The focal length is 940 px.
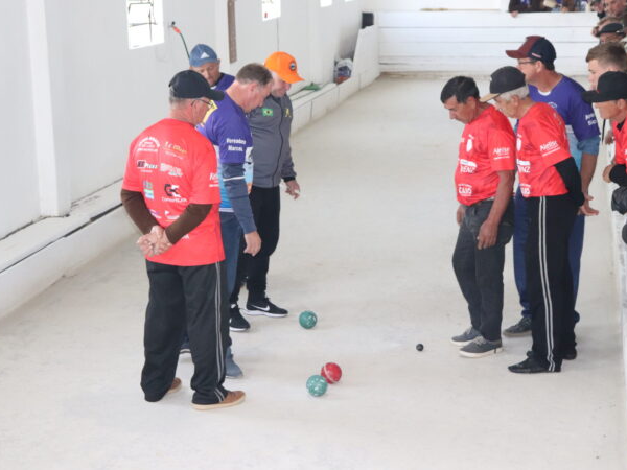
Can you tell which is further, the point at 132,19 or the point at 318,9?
the point at 318,9

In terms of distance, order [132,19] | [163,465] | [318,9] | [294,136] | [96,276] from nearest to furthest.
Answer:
1. [163,465]
2. [96,276]
3. [132,19]
4. [294,136]
5. [318,9]

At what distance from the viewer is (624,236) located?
12.1 ft

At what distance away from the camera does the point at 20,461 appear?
12.8ft

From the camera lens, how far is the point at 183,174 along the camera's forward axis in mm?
3951

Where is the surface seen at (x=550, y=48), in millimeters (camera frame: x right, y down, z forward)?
(1272, -1003, 5051)

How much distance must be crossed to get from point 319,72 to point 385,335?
29.4 ft

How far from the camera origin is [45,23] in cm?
610

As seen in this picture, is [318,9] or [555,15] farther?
[555,15]

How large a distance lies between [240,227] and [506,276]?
2.11m

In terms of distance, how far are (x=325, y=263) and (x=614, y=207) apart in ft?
8.59

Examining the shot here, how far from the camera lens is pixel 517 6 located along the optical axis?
1709 cm

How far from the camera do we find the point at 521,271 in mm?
5309

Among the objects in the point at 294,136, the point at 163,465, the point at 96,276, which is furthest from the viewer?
the point at 294,136

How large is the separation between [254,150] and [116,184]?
259 centimetres

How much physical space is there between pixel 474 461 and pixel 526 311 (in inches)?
61.0

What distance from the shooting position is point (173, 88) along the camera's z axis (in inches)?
157

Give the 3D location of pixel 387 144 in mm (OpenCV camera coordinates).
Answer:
(863, -1059, 11008)

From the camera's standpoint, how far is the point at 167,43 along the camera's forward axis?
8.37m

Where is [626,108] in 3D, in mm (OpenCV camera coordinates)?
(1511, -613, 4535)

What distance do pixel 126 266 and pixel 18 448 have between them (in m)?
2.63

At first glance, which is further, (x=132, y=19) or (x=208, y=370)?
(x=132, y=19)

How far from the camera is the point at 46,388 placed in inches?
181
